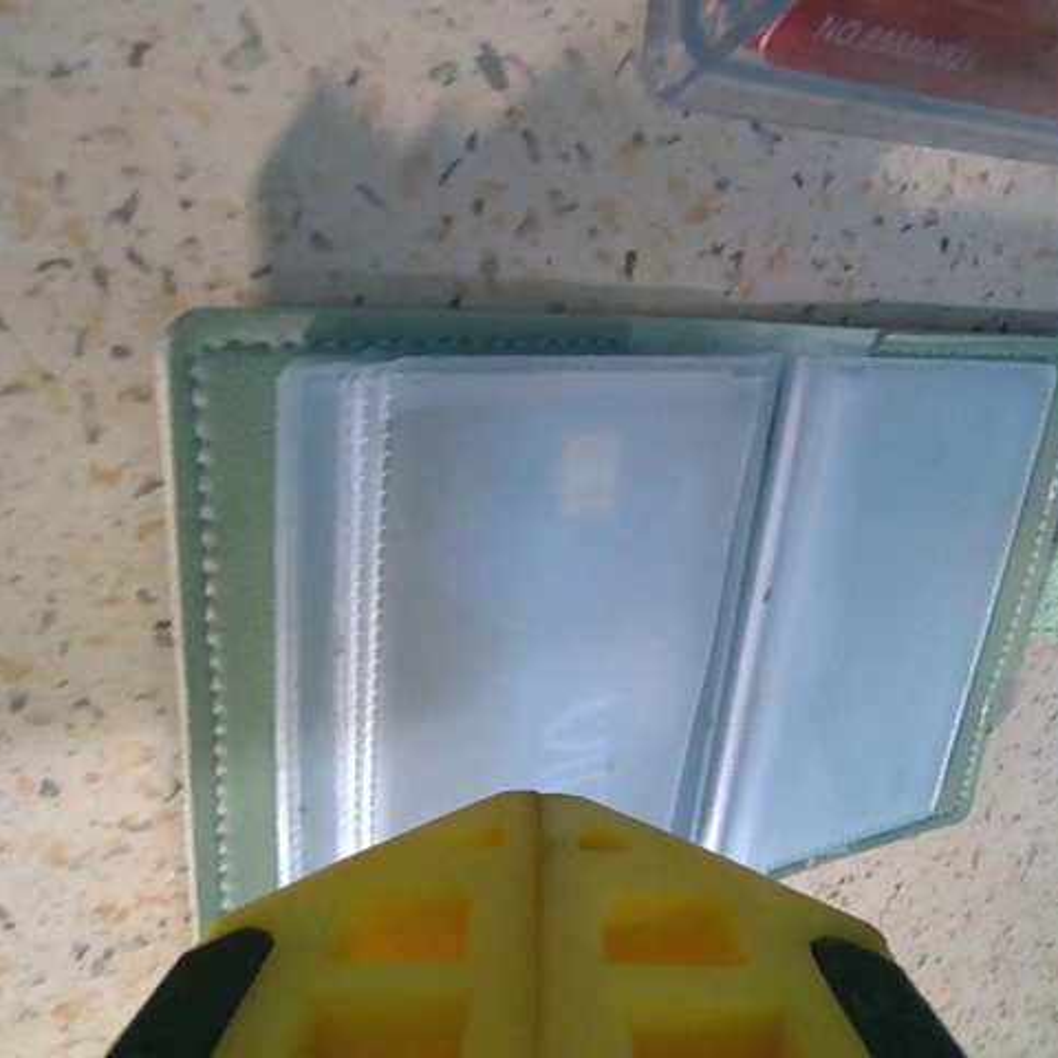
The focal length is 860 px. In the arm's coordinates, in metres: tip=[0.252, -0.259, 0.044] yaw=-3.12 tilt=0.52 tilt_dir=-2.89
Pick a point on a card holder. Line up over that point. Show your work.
Card holder: pixel (571, 640)
Going straight down, the gripper lands at: (453, 736)
Gap right in the image ≈ 0.018 m
Gap up in the image ≈ 0.010 m
Image right, in the arm's axes = (cos(yaw), sin(yaw)) = (cos(-3.12), sin(-3.12)) = (-1.000, -0.022)
Image up, in the arm's axes = (-sin(yaw), cos(yaw)) = (0.022, -1.000)
Move = gap right × image right + gap up × image up = 0.018 × (-1.000, -0.022) + 0.010 × (0.022, -1.000) = (-0.018, -0.010) m
Goal = tip + move = (0.252, -0.259) + (-0.018, -0.010) = (0.234, -0.269) m
Length of the move = √((-0.018)² + (-0.010)²) = 0.021 m
Lined up already (within 0.02 m)? 0.021 ≥ 0.02, so no
